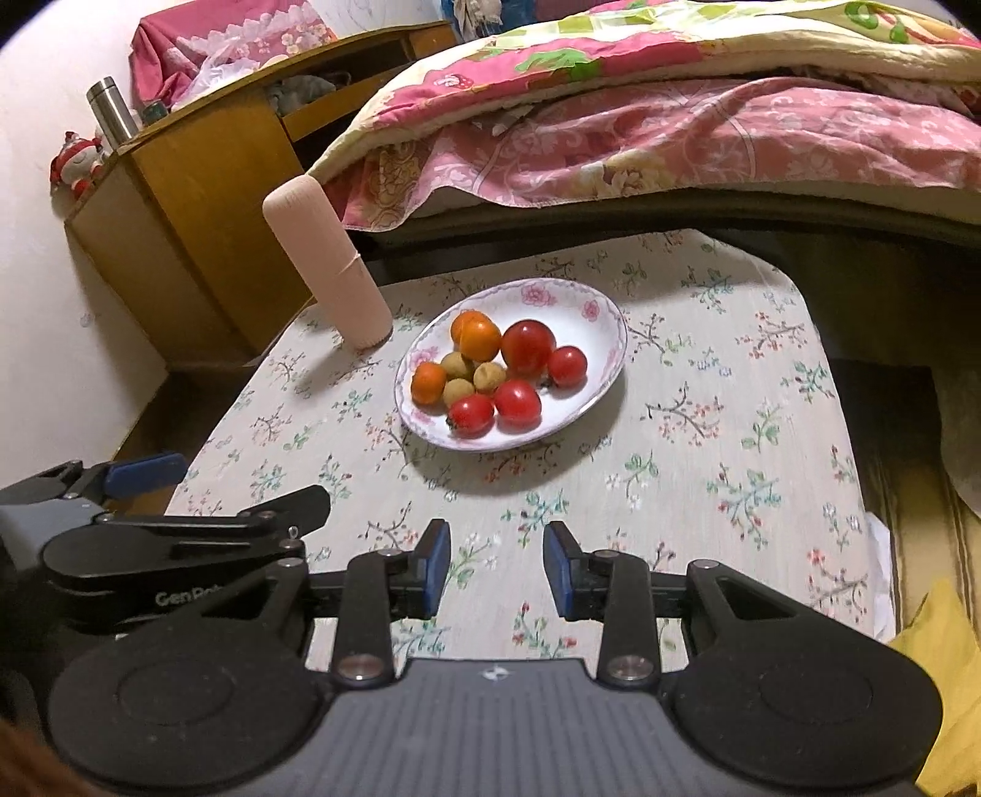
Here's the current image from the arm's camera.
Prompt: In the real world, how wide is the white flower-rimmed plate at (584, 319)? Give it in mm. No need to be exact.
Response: 180

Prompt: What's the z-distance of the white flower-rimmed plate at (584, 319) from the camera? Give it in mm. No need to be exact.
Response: 360

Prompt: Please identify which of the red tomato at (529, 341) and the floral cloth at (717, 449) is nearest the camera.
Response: floral cloth

